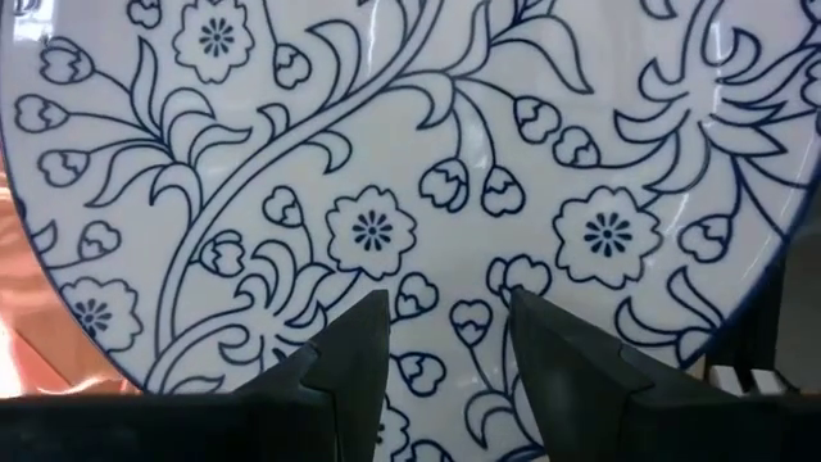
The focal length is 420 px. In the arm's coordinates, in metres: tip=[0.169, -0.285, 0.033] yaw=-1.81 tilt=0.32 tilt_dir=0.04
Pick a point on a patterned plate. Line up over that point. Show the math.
Patterned plate: at (384, 167)
Going straight down, the gripper lands at: (452, 307)
Error right in the picture ≈ -0.017 m
Error up in the picture ≈ 0.038 m
Picture right, in the arm's axes = (cos(yaw), sin(yaw)) = (cos(-1.81), sin(-1.81)) = (-0.237, -0.972)
Picture up, in the arm's axes = (-sin(yaw), cos(yaw)) = (0.972, -0.237)
Move = error right × picture right + error up × picture up = -0.017 × (-0.237, -0.972) + 0.038 × (0.972, -0.237) = (0.041, 0.008) m
Goal = tip + move = (0.169, -0.285) + (0.041, 0.008) = (0.210, -0.277) m
Length of the move = √(0.041² + 0.008²) = 0.042 m
Lined up already (within 0.02 m)? 0.042 ≥ 0.02, so no
